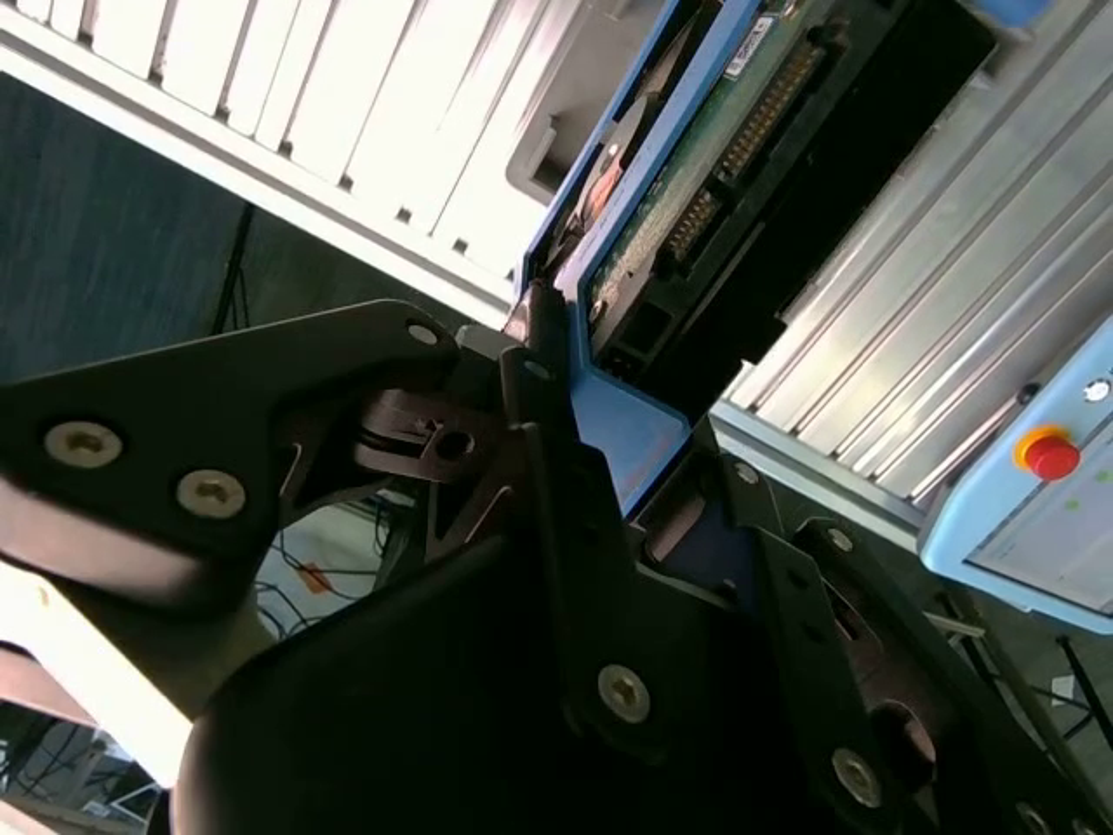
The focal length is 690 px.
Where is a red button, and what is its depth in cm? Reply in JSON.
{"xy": [1053, 456], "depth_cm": 44.9}
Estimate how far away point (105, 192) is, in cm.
125.2
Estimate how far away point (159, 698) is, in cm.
6.2
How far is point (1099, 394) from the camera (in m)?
0.44
